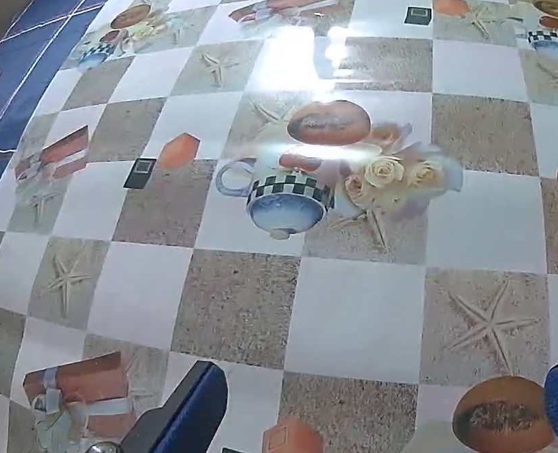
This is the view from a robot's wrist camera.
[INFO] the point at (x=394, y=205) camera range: 0.224 metres
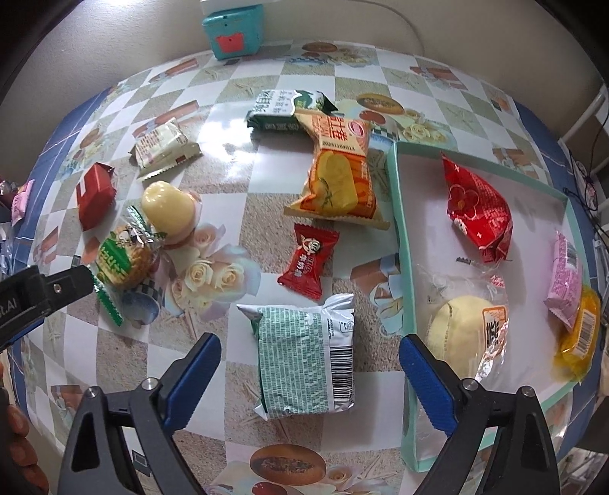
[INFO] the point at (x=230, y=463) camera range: 0.118 metres
